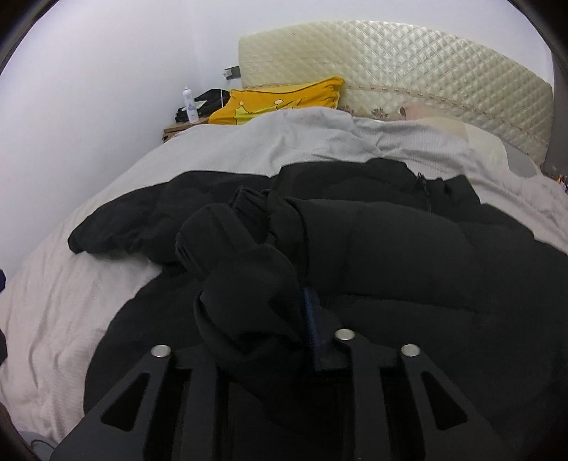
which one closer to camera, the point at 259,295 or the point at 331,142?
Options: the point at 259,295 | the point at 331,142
the point at 259,295
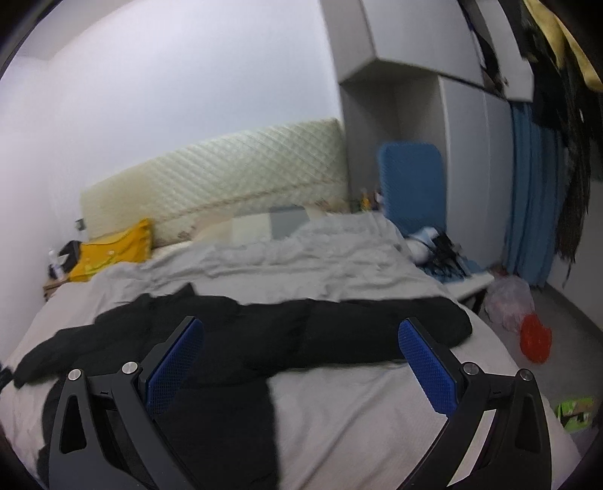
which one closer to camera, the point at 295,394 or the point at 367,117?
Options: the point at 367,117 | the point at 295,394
the point at 295,394
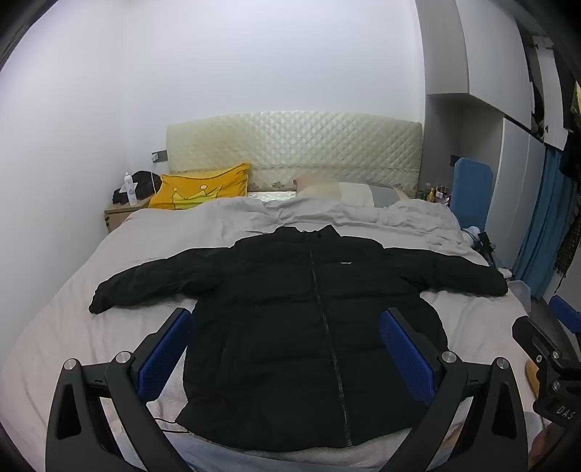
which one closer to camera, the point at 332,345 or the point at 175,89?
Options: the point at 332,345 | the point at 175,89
the point at 332,345
